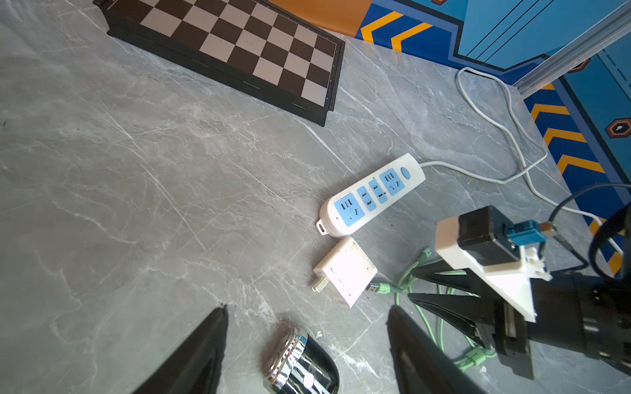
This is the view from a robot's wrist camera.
How wide do my fingers need to spread to hold the power strip at pixel x=345, y=214?
Answer:
It measures about 1.9 in.
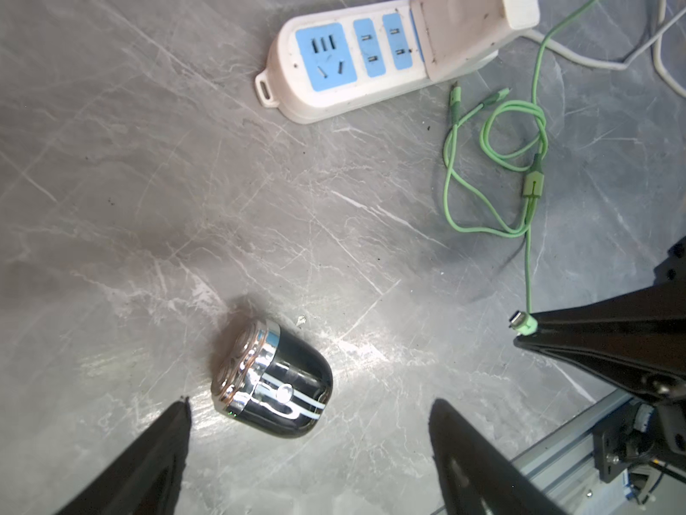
How wide do my fingers need to spread to hold the shaver?
Answer:
It measures about 2.7 in.
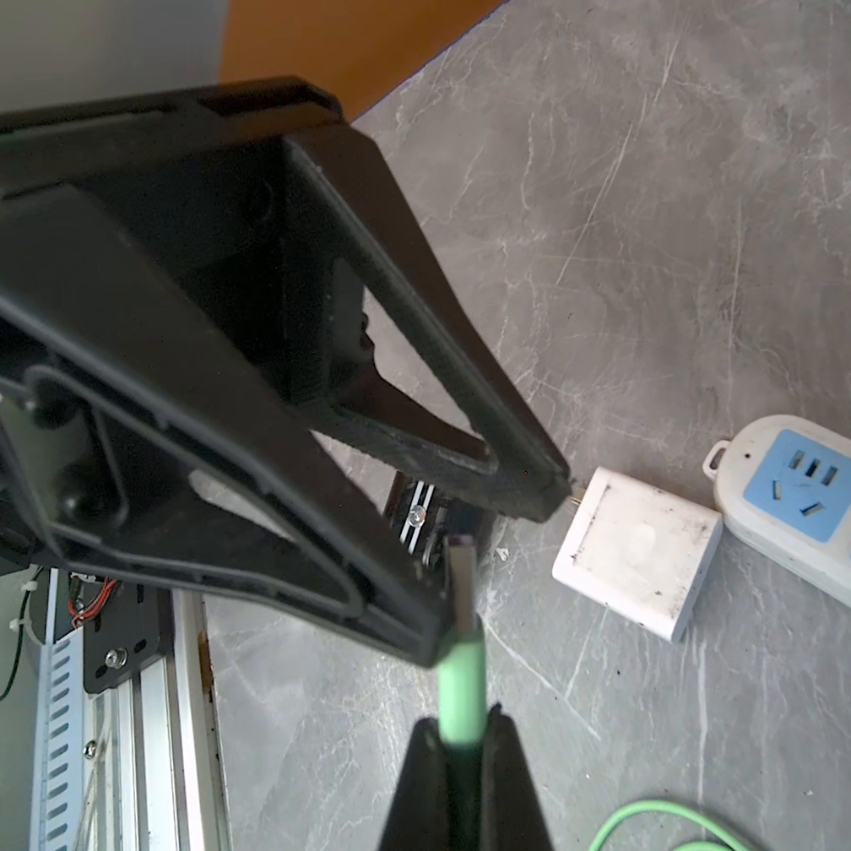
How wide do my fingers need to spread to hold the charger block at pixel x=638, y=544?
Answer:
It measures about 2.3 in.
